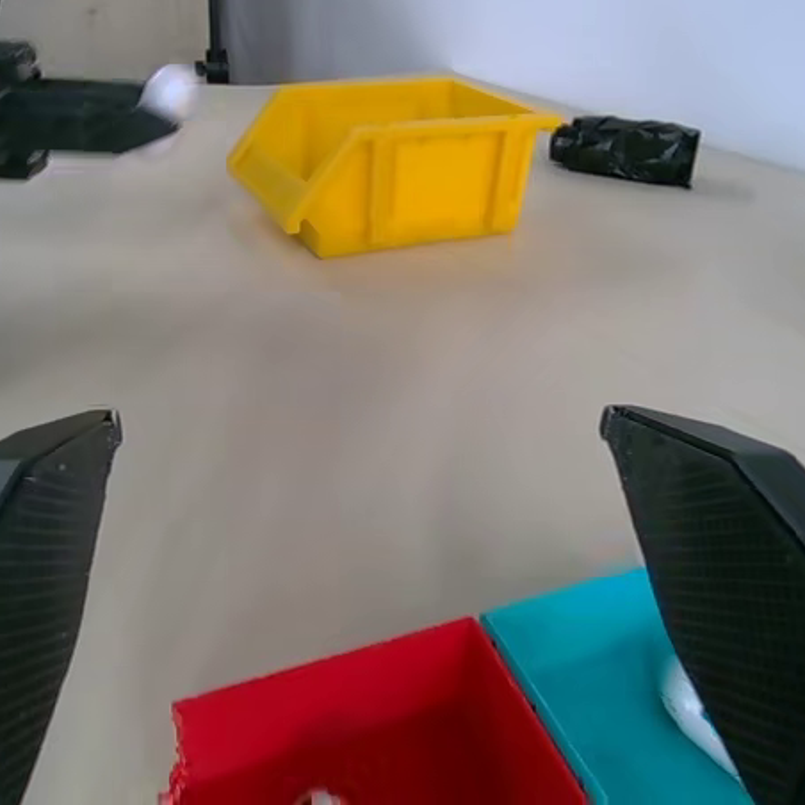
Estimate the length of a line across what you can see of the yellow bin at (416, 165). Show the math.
Actual size ≈ 18.3 cm
Edge pixels: (234, 174), (529, 160)
Size in the image = √((529 − 234)² + (174 − 160)²) = 295 px
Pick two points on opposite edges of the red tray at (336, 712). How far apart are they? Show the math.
Actual size ≈ 7.2 cm
Edge pixels: (175, 712), (533, 712)
Size in the image = 533 − 175 = 358 px
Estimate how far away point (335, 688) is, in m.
0.15
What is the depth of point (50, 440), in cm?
8.6
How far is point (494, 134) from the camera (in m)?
0.40
